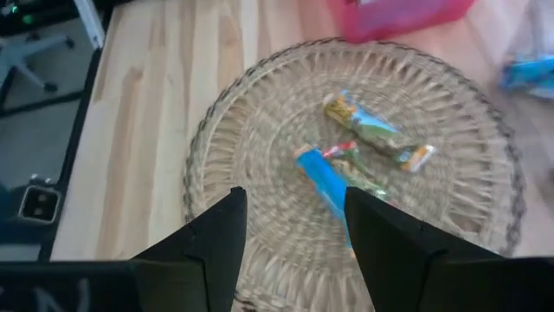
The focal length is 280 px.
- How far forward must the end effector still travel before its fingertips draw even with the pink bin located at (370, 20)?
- 30.0 cm ahead.
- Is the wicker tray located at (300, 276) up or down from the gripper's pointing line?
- Move down.
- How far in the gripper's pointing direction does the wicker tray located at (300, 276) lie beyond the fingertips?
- Something like 12.7 cm.
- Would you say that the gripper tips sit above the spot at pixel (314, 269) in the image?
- Yes.
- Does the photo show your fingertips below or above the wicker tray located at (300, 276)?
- The fingertips appear above the wicker tray located at (300, 276) in the photo.
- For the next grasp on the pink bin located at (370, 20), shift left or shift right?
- Looks like right.
